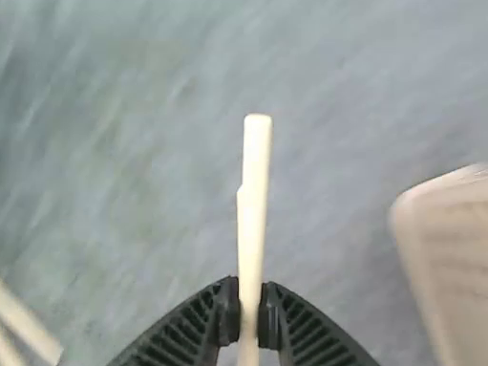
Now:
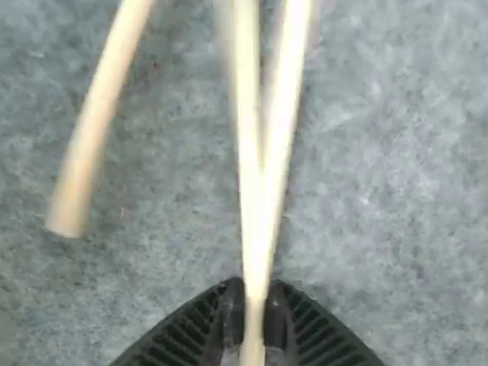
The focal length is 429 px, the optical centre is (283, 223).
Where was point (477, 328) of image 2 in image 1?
[142, 295]
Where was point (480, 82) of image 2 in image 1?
[95, 187]
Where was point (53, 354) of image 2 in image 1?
out of view
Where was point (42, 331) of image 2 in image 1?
out of view
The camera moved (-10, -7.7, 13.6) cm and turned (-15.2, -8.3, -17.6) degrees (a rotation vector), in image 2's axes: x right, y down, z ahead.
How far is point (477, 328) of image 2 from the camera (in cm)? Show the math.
Match in image 1: (142, 295)
Lens distortion: small
Without the rotation = (142, 295) rotated by (15.2, 8.3, 17.6) degrees = (210, 146)
Parallax in x = 210 - 477 = -267 px
Pixels from centre = 210 - 283 = -73 px
Depth = (focal length * move right - pixels from centre * move ahead) / parallax = (429 * (-10) - (-73) * 13.6) / (-267) = (-4290 - (-992.8)) / (-267) = -3297.2 / (-267) = 12.3 cm
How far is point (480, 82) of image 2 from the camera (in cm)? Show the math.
Match in image 1: (95, 187)
Lens distortion: small
Without the rotation = (95, 187) rotated by (15.2, 8.3, 17.6) degrees = (191, 25)
Parallax in x = 191 - 480 = -289 px
Pixels from centre = 191 - 283 = -92 px
Depth = (focal length * move right - pixels from centre * move ahead) / parallax = (429 * (-10) - (-92) * 13.6) / (-289) = (-4290 - (-1251.2)) / (-289) = -3038.8 / (-289) = 10.5 cm
